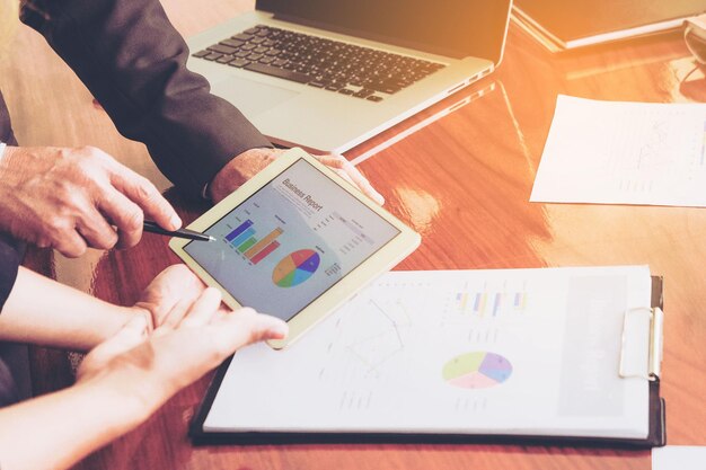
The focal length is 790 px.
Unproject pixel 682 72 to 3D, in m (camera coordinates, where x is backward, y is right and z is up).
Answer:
(-1.05, 0.44, 0.22)

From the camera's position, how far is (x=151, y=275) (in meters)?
0.82

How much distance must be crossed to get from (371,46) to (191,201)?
0.39 meters

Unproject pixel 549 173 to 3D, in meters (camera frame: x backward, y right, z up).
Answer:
(-0.88, 0.22, 0.07)

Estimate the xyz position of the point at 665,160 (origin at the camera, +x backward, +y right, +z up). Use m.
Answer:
(-0.87, 0.35, 0.08)

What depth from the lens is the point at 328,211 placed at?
760 mm

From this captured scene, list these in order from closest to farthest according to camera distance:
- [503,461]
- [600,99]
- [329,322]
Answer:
1. [503,461]
2. [329,322]
3. [600,99]

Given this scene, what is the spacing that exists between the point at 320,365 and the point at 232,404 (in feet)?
0.26

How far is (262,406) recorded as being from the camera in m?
0.63

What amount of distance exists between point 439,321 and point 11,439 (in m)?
0.34

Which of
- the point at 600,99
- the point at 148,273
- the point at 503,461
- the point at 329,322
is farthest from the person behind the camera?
the point at 600,99

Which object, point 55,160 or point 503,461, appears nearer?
point 503,461

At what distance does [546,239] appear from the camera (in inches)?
30.7

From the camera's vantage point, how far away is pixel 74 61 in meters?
1.02

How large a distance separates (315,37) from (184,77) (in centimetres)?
28

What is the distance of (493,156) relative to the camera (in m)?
0.93

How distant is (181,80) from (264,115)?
0.39ft

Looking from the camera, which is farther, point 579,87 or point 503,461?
point 579,87

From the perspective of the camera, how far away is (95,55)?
3.29ft

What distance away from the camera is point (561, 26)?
1127 mm

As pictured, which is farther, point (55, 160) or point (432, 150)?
point (432, 150)

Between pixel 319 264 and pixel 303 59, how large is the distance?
0.53 metres

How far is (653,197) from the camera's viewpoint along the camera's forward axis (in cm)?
82
